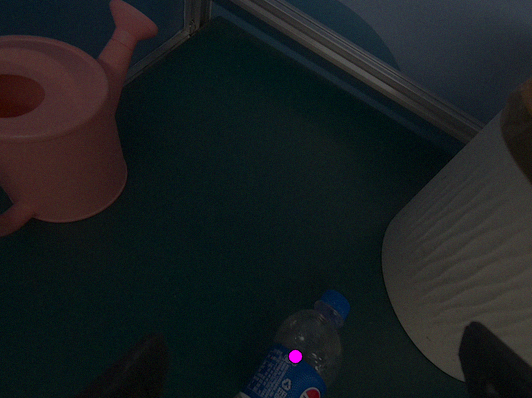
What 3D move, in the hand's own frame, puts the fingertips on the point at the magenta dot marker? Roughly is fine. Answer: You'd move 0in to the left, 5in down and 3in forward.
